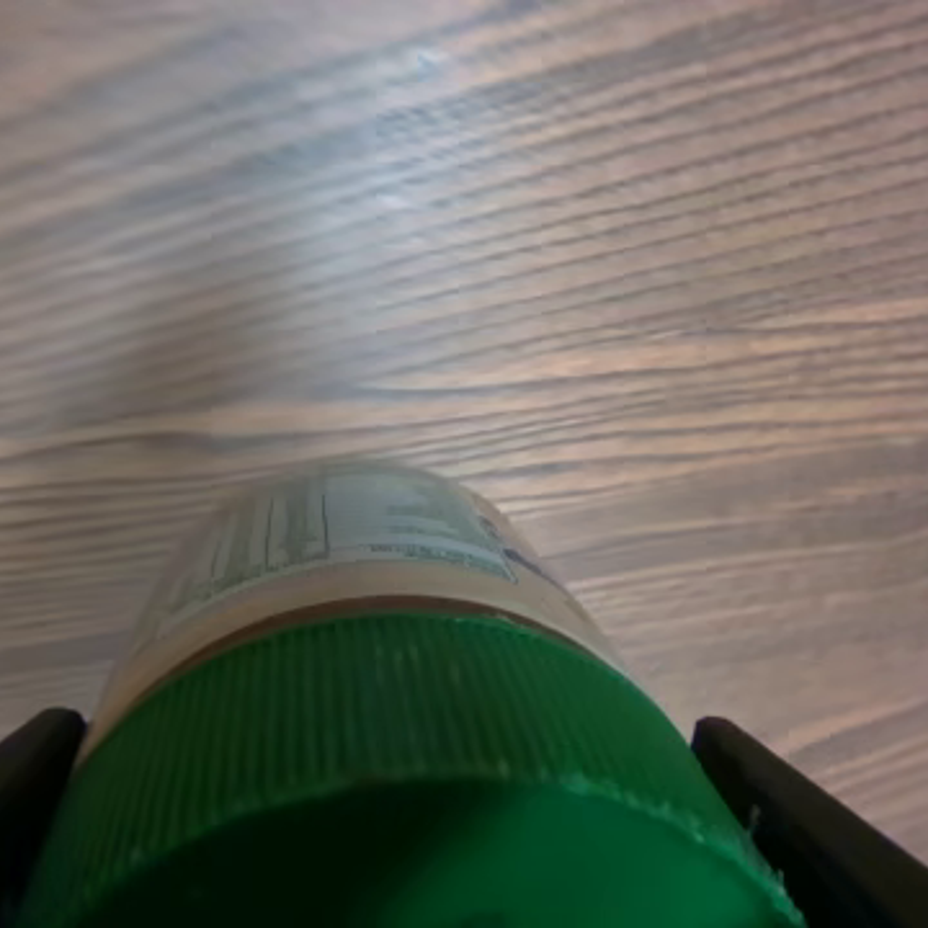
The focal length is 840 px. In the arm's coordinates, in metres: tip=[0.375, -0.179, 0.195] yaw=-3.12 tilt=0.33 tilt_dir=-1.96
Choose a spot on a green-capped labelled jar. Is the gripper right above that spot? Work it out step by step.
Green-capped labelled jar: pixel (372, 759)
Where the gripper would land: (296, 473)
Gap right in the picture ≈ -0.005 m (measured in the arm's xy plane; from this camera angle, the point appears right of the landing spot)
Gap up in the picture ≈ 0.019 m (measured in the arm's xy plane; from this camera angle, the point appears below the landing spot)
Picture right, in the arm's axes = (cos(yaw), sin(yaw)) = (cos(-3.12), sin(-3.12)) = (-1.000, -0.022)
Picture up, in the arm's axes = (-sin(yaw), cos(yaw)) = (0.022, -1.000)
Move = gap right · picture right + gap up · picture up = -0.005 · (-1.000, -0.022) + 0.019 · (0.022, -1.000) = (0.005, -0.019) m
Goal = tip + move = (0.375, -0.179) + (0.005, -0.019) = (0.380, -0.198) m
Length of the move = √(0.005² + (-0.019)²) = 0.01965 m
Lined up (within 0.02 m)? 0.01965 < 0.02, so yes
